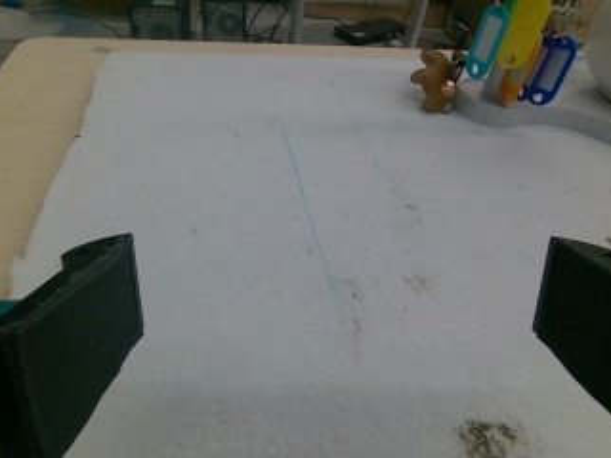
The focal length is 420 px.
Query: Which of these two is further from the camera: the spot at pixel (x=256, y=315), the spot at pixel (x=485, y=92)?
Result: the spot at pixel (x=485, y=92)
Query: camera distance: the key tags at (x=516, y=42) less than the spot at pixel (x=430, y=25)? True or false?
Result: true
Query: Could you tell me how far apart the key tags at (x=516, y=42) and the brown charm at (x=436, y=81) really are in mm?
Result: 58 mm
